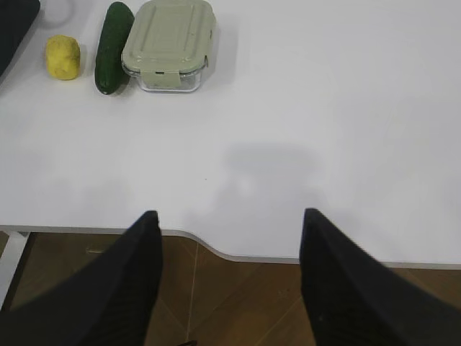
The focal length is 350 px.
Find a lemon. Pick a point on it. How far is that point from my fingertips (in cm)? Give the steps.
Where the fingertips would meet: at (228, 234), depth ≈ 12.1 cm
Lemon: at (62, 57), depth ≈ 45.6 cm
Ahead = object depth - fingertip depth = 45.6 - 12.1 = 33.5 cm
Right of the fingertips ≈ -21.6 cm
Down from the fingertips ≈ -15.7 cm
Total distance = √(ahead² + right² + down²) = √(33.5² + (-21.6)² + (-15.7)²) = 42.8 cm
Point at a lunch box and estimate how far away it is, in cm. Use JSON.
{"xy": [171, 43], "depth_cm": 43.2}
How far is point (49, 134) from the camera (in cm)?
42.9
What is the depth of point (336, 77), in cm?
46.8
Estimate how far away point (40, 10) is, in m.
0.562
